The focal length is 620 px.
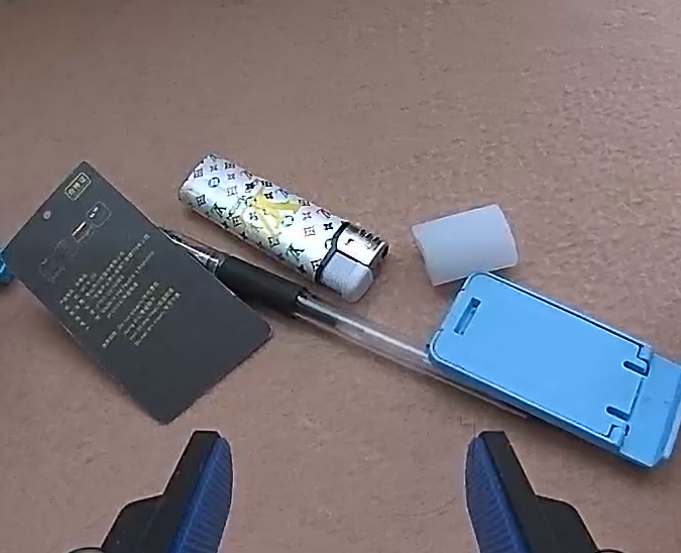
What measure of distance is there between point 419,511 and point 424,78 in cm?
16.1

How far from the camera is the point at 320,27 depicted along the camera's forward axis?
26.1 cm

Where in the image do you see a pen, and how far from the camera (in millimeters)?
[302, 297], 200 millimeters

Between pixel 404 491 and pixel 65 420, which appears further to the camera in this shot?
pixel 65 420

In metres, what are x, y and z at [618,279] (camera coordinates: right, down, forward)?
(0.090, 0.001, 0.188)

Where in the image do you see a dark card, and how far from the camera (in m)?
(136, 294), 0.208 m

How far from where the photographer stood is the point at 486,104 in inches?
8.88

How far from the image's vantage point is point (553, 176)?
208 mm

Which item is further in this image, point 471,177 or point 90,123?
point 90,123

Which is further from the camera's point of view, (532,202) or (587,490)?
(532,202)

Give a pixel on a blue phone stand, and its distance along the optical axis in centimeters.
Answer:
(555, 367), 17.1 centimeters

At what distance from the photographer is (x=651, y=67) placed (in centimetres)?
21.8

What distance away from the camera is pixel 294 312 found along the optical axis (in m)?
0.201

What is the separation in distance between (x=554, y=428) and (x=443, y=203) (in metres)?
0.085

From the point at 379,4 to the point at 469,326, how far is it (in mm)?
158

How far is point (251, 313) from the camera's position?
206 mm

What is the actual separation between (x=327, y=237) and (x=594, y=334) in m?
0.090

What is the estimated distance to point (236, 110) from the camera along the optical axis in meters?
0.250

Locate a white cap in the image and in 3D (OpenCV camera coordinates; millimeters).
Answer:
[463, 243], at (39, -10, 193)

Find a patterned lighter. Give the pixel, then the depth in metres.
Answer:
(284, 226), 0.209 metres

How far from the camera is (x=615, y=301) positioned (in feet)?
0.607

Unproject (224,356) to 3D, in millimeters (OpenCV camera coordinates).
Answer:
(-38, 27, 203)
